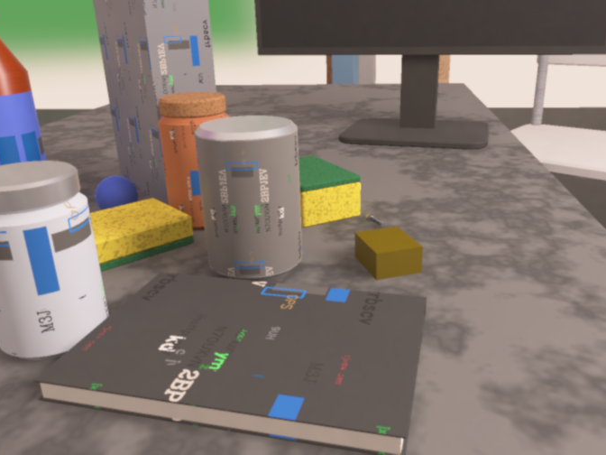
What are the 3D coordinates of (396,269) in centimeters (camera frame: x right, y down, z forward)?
(6.9, 3.1, 40.4)

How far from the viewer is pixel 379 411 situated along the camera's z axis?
25.2cm

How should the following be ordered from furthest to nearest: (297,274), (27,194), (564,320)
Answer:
(297,274), (564,320), (27,194)

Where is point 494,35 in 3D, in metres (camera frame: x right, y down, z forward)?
(0.273, -0.273, 0.778)

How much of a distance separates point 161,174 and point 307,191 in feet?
0.51

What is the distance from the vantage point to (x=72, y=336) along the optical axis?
322 millimetres

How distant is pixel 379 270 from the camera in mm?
400

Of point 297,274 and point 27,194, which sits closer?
point 27,194

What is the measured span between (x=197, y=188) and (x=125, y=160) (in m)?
0.22

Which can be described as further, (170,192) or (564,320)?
(170,192)

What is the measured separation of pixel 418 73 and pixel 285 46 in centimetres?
21.6

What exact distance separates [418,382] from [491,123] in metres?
0.75

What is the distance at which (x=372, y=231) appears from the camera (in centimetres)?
43.5

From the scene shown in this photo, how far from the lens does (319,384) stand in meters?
0.27

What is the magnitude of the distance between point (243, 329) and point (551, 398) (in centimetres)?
16.9

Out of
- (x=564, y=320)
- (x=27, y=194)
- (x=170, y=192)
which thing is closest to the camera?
(x=27, y=194)

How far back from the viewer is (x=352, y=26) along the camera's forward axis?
83.6 centimetres

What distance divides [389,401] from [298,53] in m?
0.72

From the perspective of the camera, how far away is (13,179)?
0.30 metres

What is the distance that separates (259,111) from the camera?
1124mm

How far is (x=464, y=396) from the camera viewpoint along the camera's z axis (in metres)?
0.28

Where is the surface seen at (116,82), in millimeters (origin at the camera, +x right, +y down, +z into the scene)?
(-208, -162, 625)
